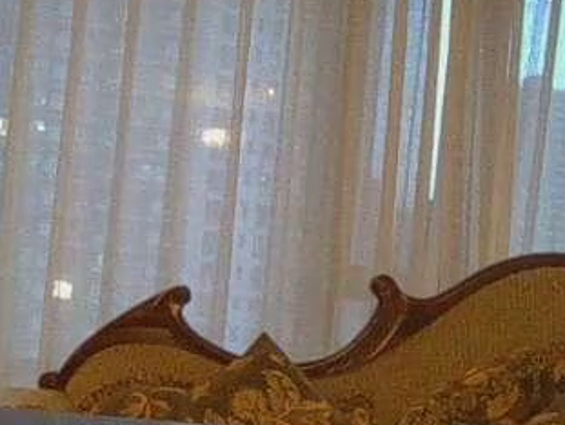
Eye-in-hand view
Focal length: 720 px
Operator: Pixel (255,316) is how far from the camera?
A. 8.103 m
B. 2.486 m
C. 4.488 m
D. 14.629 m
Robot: B
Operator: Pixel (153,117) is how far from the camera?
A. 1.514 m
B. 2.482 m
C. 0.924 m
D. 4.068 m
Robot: B
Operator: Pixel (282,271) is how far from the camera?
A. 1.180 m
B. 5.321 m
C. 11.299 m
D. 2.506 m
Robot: D
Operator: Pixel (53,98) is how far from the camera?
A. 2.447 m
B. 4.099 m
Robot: A
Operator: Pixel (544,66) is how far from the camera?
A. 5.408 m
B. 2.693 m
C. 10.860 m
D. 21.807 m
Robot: B
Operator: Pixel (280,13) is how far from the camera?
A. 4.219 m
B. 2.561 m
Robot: B
